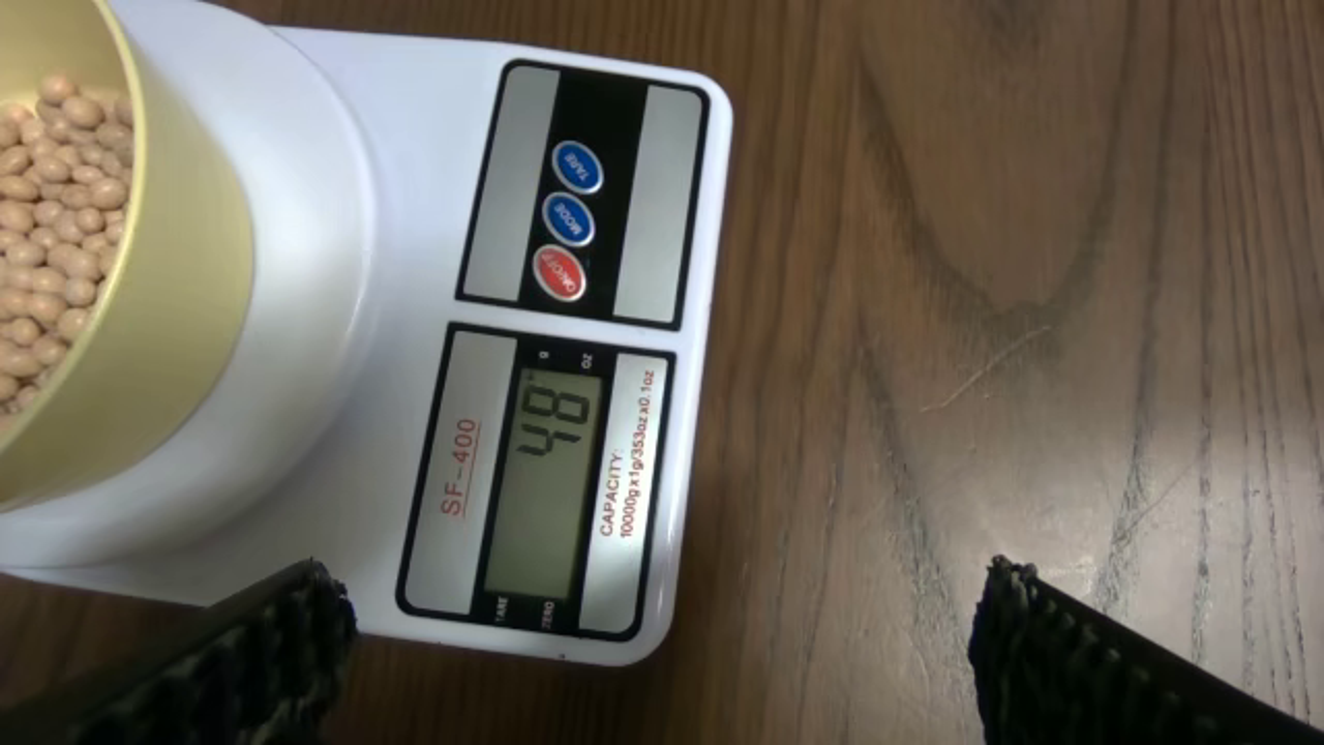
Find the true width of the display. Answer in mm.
~20 millimetres
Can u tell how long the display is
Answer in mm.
~52 millimetres
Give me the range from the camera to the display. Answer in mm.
~160 millimetres
